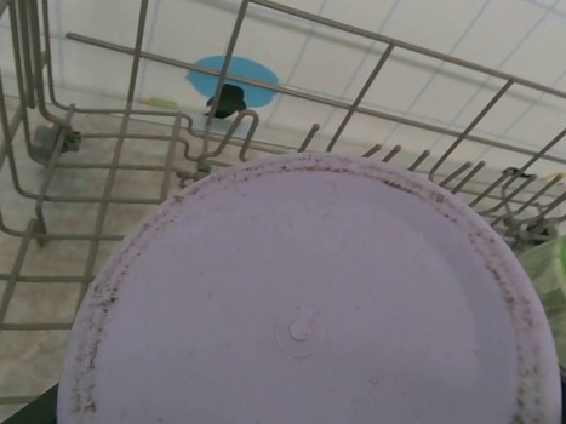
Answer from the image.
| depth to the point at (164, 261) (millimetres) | 80 |
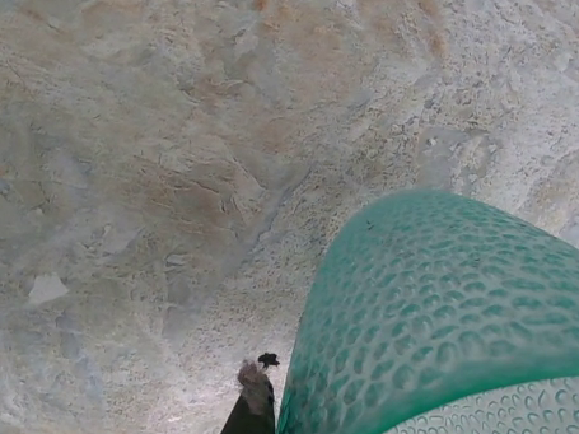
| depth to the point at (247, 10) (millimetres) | 146 |
